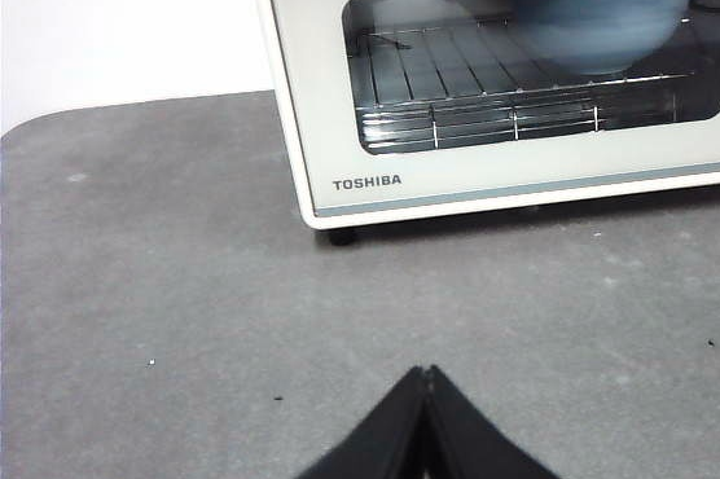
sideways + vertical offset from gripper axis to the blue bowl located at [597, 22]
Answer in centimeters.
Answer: Right: 9.3 cm, up: 8.3 cm
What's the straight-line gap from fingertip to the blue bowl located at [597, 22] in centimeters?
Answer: Around 27.1 cm
